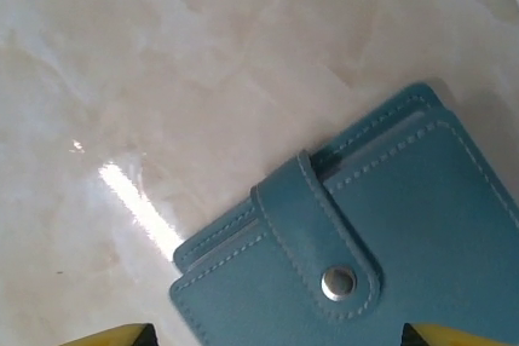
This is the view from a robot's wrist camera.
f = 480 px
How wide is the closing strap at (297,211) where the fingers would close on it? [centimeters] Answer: 2.1
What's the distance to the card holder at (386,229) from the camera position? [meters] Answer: 0.136
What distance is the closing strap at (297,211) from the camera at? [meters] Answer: 0.139
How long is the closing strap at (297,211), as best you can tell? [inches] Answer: 2.0
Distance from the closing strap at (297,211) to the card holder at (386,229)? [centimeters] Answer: 2.6
